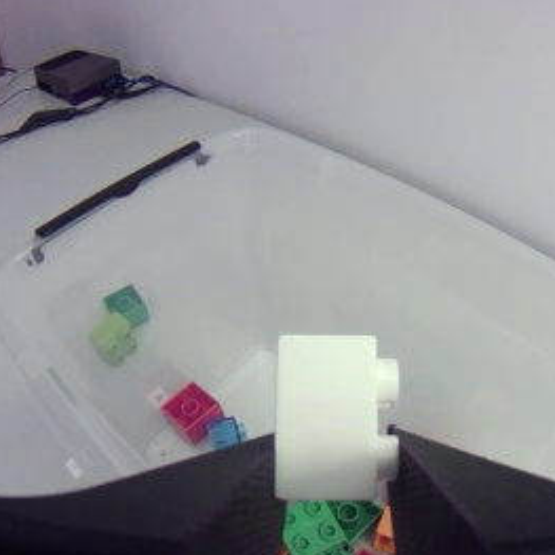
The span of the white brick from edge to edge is 20 mm.
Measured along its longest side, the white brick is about 33 mm.
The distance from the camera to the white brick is 93 mm.
